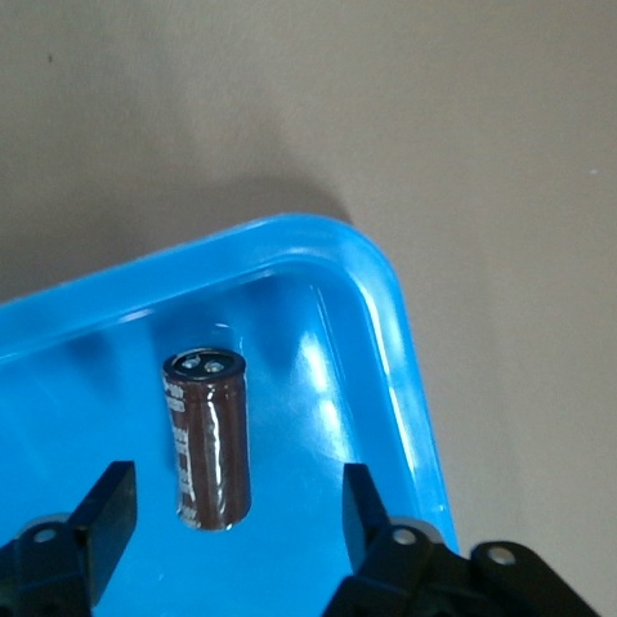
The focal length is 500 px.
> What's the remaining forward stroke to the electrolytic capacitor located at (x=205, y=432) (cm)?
0.8 cm
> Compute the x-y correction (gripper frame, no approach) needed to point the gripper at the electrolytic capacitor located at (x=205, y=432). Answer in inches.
left by 0.5 in, up by 0.8 in
